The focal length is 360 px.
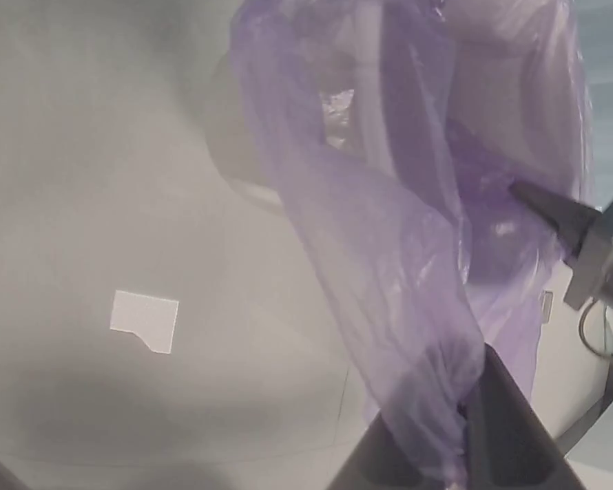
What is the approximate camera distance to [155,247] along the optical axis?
17.17 inches

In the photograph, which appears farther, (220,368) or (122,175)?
(220,368)

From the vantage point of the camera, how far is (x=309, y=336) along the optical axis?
1.862 feet

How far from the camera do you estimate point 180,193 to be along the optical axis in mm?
439

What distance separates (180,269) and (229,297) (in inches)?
2.89

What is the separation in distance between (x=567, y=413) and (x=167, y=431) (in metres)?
1.743

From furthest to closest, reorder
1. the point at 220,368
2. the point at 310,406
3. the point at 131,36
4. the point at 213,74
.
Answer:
the point at 310,406 → the point at 220,368 → the point at 213,74 → the point at 131,36

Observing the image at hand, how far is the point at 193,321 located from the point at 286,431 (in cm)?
23.4

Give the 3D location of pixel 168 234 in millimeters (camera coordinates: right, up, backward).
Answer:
(-163, 8, -441)

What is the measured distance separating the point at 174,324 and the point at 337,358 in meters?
0.266

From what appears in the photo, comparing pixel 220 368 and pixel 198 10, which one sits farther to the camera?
pixel 220 368

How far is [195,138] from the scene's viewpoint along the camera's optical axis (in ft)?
1.433

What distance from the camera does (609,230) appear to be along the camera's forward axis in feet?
0.452

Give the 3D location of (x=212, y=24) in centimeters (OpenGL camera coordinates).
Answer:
(-13.6, 26.2, -41.0)

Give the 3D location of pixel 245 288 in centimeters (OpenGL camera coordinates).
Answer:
(-8.1, -5.8, -50.4)

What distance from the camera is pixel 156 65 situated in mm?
393

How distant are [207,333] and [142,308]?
8.7cm

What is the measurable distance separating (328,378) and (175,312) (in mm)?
269

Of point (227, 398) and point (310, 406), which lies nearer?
point (227, 398)

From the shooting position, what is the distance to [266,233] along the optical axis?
50.8cm

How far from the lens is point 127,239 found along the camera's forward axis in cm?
41.8

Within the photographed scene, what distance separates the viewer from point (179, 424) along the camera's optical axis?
18.62 inches

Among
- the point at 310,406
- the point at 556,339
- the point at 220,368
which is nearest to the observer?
the point at 220,368
